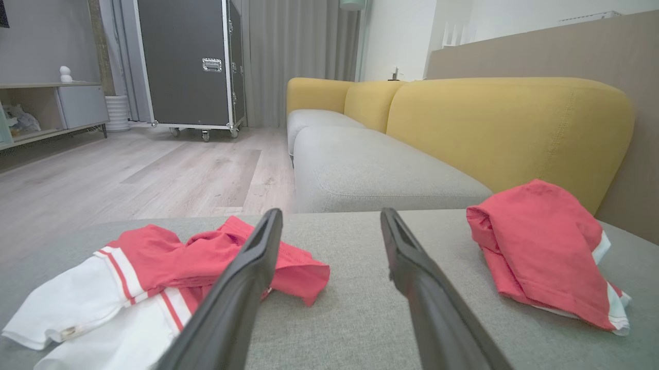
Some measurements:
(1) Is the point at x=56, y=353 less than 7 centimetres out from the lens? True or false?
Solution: False
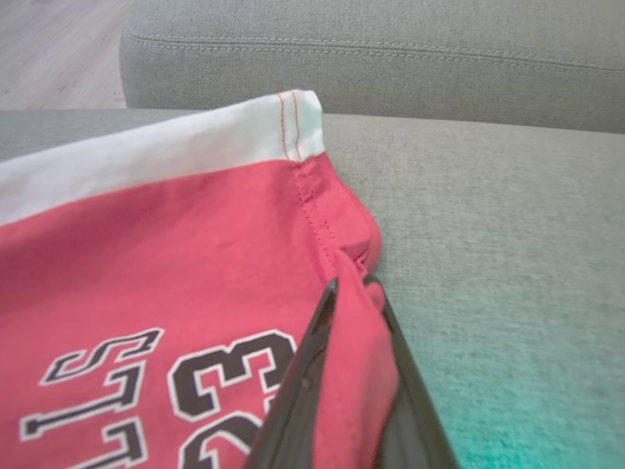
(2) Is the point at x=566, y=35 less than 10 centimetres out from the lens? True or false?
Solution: False
